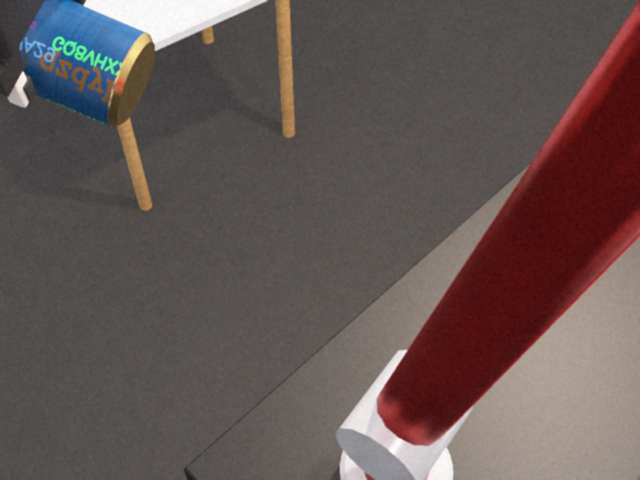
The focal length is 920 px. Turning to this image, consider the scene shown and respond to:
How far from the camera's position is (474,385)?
52.2 centimetres

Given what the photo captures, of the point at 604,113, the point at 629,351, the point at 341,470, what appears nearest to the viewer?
the point at 604,113

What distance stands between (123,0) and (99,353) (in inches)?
27.27

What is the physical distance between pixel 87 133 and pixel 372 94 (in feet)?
2.257

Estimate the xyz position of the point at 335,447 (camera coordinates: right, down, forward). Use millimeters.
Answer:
(13, 180, 797)

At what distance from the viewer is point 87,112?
591 millimetres

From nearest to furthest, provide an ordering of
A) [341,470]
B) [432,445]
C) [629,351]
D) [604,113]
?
[604,113], [432,445], [341,470], [629,351]

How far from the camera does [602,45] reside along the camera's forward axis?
7.637 ft

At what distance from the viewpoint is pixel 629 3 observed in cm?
241.6

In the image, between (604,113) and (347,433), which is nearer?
(604,113)

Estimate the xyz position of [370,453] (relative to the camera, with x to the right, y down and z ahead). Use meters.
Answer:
(0.036, 0.152, 0.651)

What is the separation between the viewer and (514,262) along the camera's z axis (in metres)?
0.407

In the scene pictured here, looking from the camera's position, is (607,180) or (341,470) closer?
(607,180)

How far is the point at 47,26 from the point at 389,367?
1.094 feet

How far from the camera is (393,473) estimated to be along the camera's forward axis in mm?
651

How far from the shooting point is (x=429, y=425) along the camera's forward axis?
0.592m

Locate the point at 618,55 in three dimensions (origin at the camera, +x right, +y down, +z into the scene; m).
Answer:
(0.100, -0.062, 0.307)

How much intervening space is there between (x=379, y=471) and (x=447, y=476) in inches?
4.03

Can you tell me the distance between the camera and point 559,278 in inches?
15.68

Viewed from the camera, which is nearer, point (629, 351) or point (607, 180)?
point (607, 180)

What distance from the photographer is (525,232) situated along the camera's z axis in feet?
1.279

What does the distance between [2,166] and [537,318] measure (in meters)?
1.883

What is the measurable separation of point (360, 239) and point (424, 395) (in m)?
1.437
